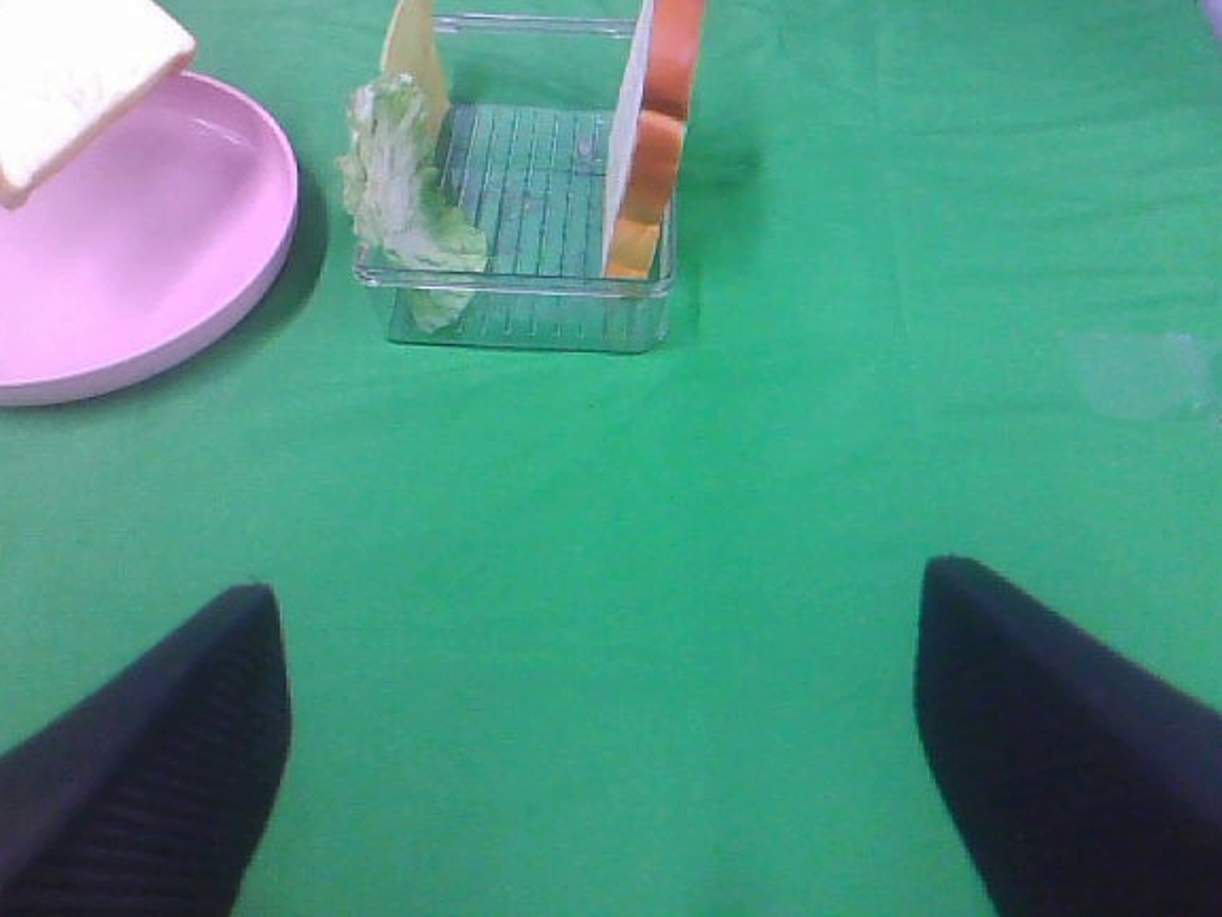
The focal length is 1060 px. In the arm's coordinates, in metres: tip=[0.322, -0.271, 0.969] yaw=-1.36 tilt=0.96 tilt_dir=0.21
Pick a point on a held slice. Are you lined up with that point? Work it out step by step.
Held slice: at (24, 37)
Where the gripper would land if lowered vertically: below the image
Gap right in the image ≈ -0.199 m
Gap up in the image ≈ 0.279 m
Image right, in the arm's axes = (cos(yaw), sin(yaw)) = (cos(-1.36), sin(-1.36)) = (0.209, -0.978)
Image up, in the arm's axes = (-sin(yaw), cos(yaw)) = (0.978, 0.209)
Move = gap right · image right + gap up · image up = -0.199 · (0.209, -0.978) + 0.279 · (0.978, 0.209) = (0.231, 0.253) m
Goal = tip + move = (0.322, -0.271) + (0.231, 0.253) = (0.553, -0.018) m
Distance to move = √(0.231² + 0.253²) = 0.343 m
Lined up (within 0.02 m)? 0.343 ≥ 0.02, so no
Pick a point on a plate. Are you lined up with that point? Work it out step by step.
Plate: at (109, 291)
Where the gripper would land if lowered vertically: below the image
Gap right in the image ≈ -0.200 m
Gap up in the image ≈ 0.250 m
Image right, in the arm's axes = (cos(yaw), sin(yaw)) = (cos(-1.36), sin(-1.36)) = (0.209, -0.978)
Image up, in the arm's axes = (-sin(yaw), cos(yaw)) = (0.978, 0.209)
Move = gap right · image right + gap up · image up = -0.200 · (0.209, -0.978) + 0.250 · (0.978, 0.209) = (0.203, 0.248) m
Goal = tip + move = (0.322, -0.271) + (0.203, 0.248) = (0.525, -0.023) m
Distance to move = √(0.203² + 0.248²) = 0.320 m
Lined up (within 0.02 m)? 0.320 ≥ 0.02, so no
